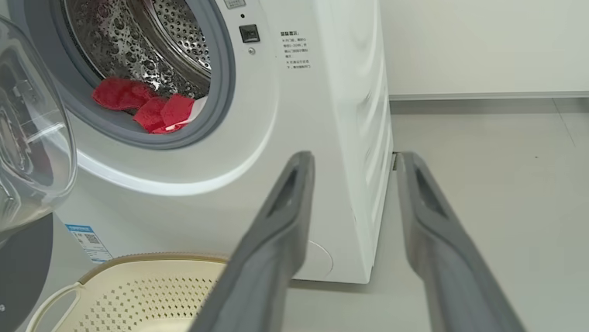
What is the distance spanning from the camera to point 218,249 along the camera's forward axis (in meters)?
0.619

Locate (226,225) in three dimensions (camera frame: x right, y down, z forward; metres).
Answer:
(-0.099, 0.088, 0.581)

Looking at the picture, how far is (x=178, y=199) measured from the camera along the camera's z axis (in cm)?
58.2

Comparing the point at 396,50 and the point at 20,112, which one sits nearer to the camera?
the point at 20,112

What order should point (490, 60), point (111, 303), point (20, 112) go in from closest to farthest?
point (20, 112) → point (111, 303) → point (490, 60)

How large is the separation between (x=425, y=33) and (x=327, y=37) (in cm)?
63.5

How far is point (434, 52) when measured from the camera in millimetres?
942

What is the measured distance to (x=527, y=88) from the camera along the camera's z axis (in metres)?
0.905

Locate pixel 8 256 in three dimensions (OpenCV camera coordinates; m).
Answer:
(-0.295, 0.094, 0.427)

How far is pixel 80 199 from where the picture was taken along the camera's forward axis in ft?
2.156

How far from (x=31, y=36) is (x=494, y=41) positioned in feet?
2.967

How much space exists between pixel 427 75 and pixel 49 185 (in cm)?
86.8

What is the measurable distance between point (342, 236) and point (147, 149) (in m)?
0.307

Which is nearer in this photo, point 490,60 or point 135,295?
point 135,295

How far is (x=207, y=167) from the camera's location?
0.546 meters

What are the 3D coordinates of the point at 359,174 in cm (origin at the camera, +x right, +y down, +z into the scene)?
(9.2, 1.2, 52.9)

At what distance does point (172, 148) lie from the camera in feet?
1.799

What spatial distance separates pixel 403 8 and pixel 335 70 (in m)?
0.604

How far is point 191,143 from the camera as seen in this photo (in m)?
0.533

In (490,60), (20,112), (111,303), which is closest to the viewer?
(20,112)

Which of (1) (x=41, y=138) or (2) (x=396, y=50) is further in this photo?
(2) (x=396, y=50)

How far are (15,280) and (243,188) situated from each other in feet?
0.845

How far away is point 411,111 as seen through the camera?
110.8 centimetres
